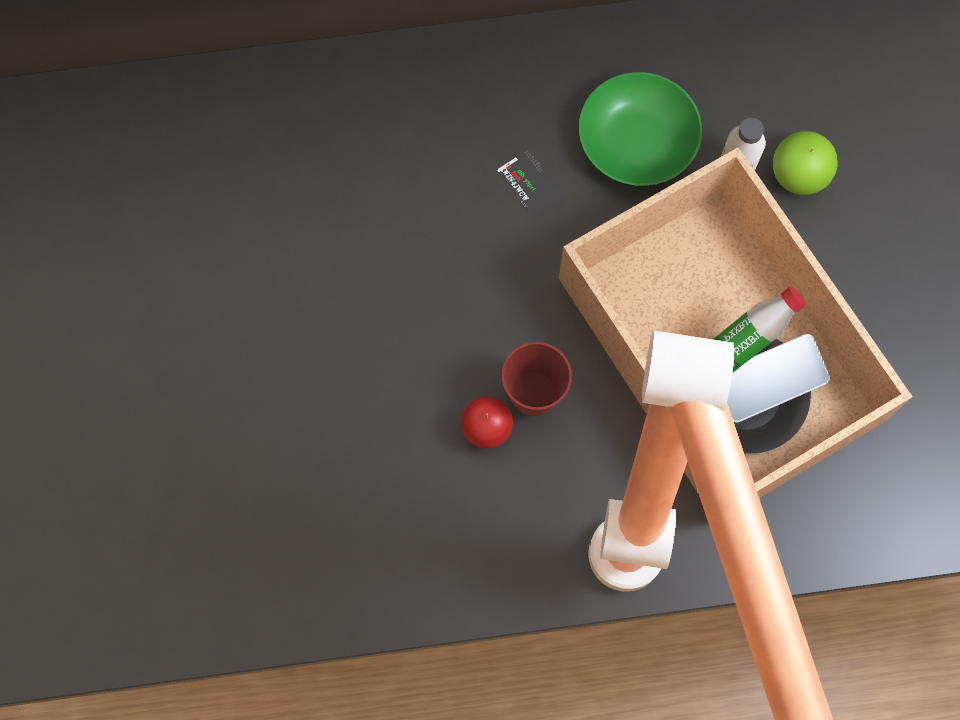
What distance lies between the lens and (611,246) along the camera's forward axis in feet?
6.492

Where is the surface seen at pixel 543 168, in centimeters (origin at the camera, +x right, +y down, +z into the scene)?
(8.5, -25.7, 205.4)

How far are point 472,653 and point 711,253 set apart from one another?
3.279ft

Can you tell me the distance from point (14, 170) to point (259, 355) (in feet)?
1.399

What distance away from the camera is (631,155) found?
2056 millimetres

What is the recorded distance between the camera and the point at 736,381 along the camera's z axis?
6.307 feet

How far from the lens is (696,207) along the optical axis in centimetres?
203.7

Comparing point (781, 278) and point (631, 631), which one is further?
point (631, 631)

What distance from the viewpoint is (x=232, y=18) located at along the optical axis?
6.960ft

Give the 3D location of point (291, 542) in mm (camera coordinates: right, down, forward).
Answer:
(-236, 229, 1915)

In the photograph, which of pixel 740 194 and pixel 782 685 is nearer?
pixel 782 685

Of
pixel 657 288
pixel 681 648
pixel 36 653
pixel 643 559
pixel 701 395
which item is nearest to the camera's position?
pixel 701 395

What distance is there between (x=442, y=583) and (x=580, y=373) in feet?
1.061

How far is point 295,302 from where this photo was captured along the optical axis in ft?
6.569

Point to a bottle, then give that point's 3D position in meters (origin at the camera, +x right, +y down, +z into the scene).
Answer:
(761, 325), at (0.339, -0.042, 1.842)

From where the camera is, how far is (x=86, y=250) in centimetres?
202.2

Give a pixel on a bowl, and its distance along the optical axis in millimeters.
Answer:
[640,128], 2067 millimeters

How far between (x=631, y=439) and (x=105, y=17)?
90.9 cm

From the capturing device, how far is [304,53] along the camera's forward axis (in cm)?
210.1
